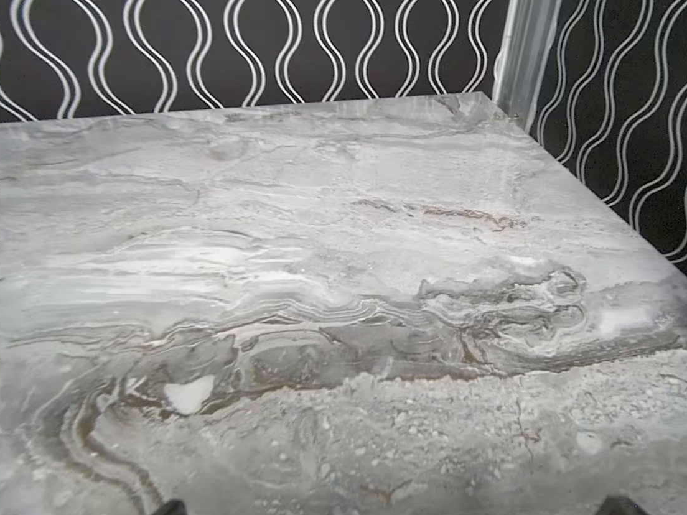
> Estimate the distance between the camera and the spot at (244, 22). I need it in cm. Tell me briefly.
Approximately 42.5 cm.
> At what distance from the camera does the spot at (266, 48) appear? I need it in cm. Tell me briefly.
43.9 cm, roughly.
> Which is farther from the spot the photo was taken from, the spot at (252, 289) or the spot at (315, 41)? Tell me briefly.
The spot at (315, 41) is farther.
> Tell me the distance between the camera and the spot at (423, 252). I need it in cm. Tell me briefly.
It's roughly 26.6 cm from the lens.
